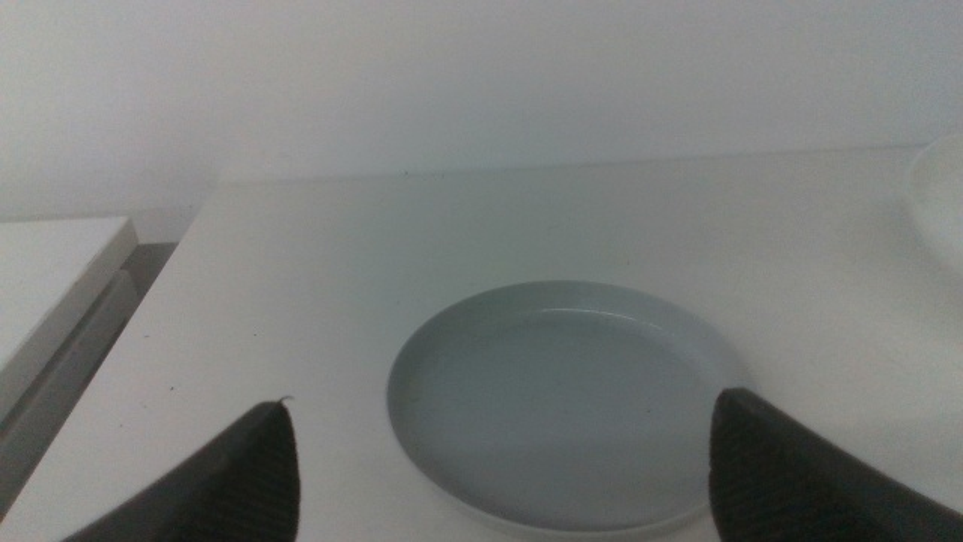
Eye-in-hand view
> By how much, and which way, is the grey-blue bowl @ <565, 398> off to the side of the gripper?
Right: 41 millimeters.
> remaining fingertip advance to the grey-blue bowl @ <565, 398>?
213 millimeters.
